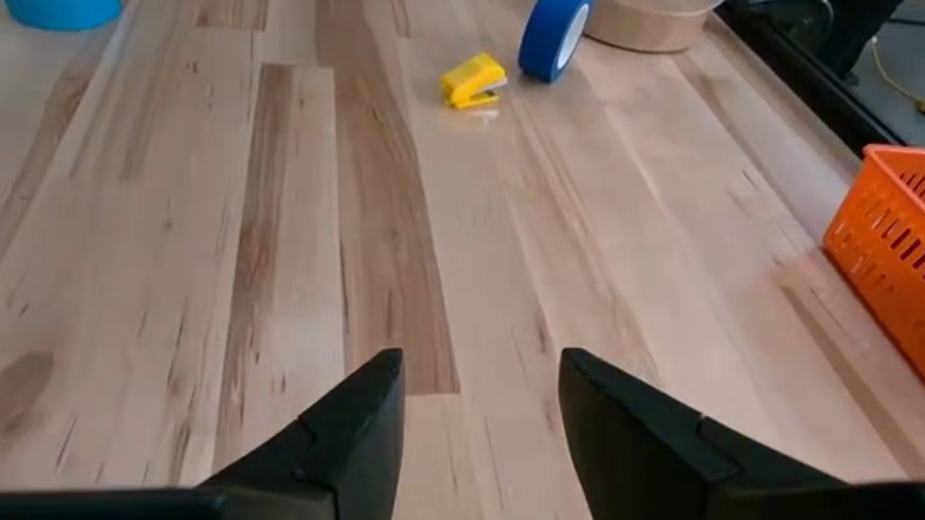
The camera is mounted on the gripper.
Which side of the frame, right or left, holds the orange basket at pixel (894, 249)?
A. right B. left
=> A.
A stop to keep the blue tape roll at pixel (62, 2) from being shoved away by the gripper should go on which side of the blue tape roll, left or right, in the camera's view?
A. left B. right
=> A.
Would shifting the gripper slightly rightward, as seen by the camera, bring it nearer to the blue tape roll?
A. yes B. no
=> B.
